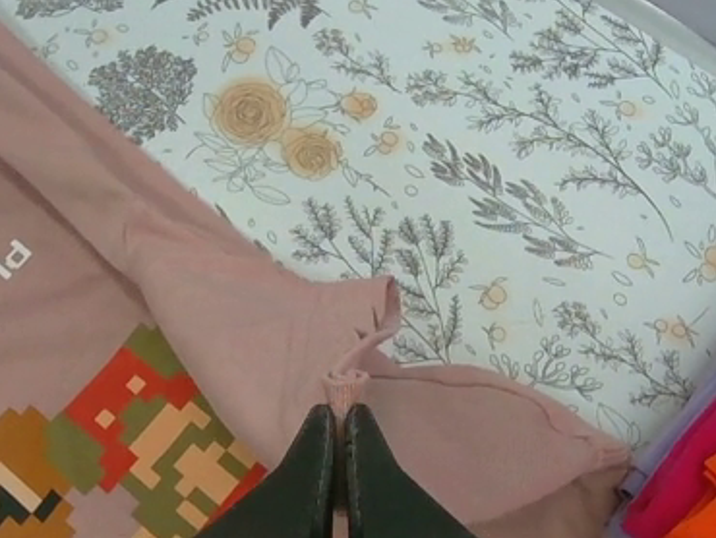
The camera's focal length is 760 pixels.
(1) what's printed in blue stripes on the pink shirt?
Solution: it's a pixel-style design, not blue stripes
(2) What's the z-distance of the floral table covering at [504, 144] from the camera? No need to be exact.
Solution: 41 cm
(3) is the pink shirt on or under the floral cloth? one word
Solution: on
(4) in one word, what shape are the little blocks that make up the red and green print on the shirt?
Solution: square
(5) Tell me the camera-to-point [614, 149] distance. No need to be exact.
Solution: 41 cm
